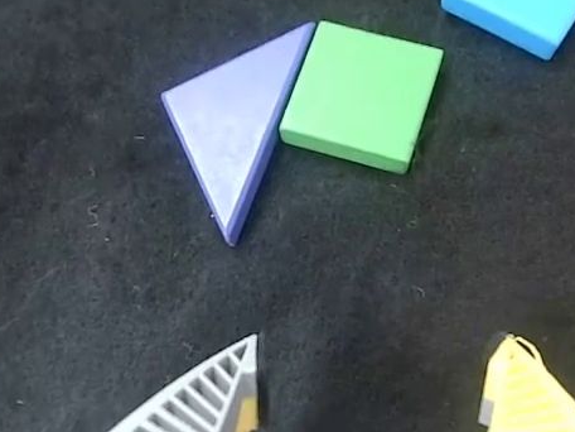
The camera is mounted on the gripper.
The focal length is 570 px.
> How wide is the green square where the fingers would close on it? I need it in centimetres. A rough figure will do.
4
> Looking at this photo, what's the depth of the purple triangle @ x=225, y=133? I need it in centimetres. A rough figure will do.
16
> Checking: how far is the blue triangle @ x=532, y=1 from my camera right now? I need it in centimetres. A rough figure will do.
16
